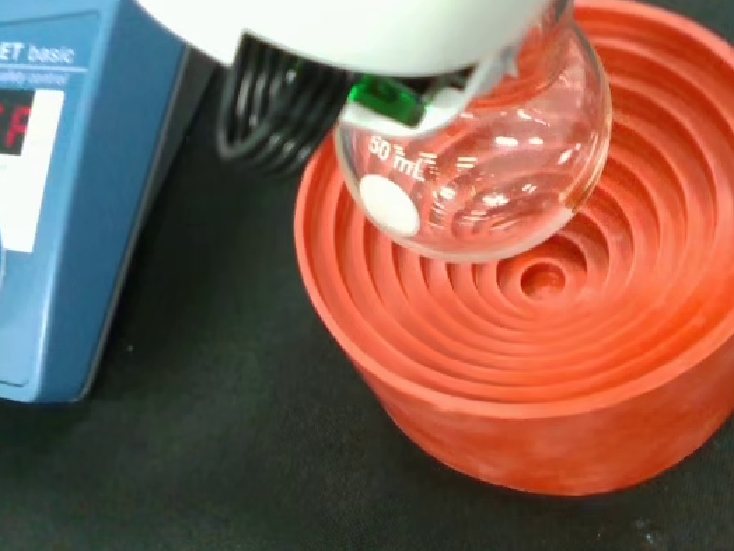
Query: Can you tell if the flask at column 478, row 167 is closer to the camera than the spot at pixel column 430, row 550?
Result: yes
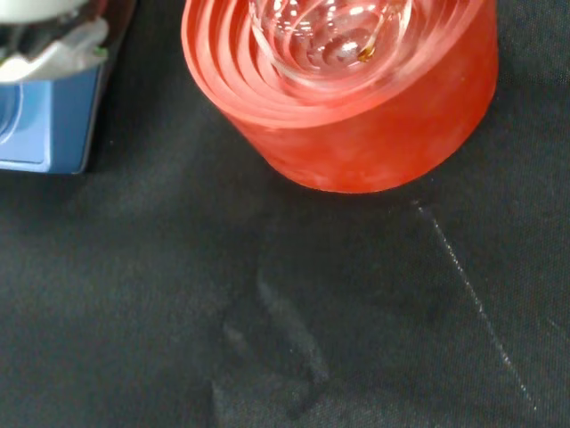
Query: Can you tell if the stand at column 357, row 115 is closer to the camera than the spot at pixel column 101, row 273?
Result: yes
